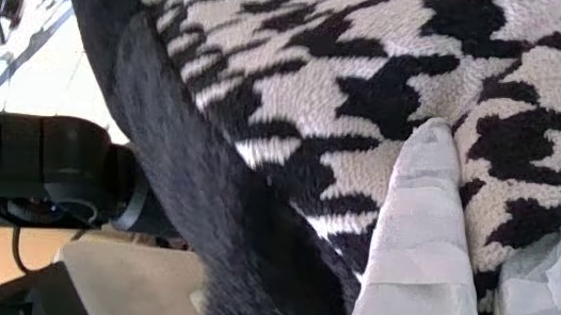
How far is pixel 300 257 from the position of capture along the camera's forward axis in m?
0.160

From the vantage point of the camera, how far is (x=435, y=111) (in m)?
0.141

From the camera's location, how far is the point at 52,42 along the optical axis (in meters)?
2.770

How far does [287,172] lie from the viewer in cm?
15.4
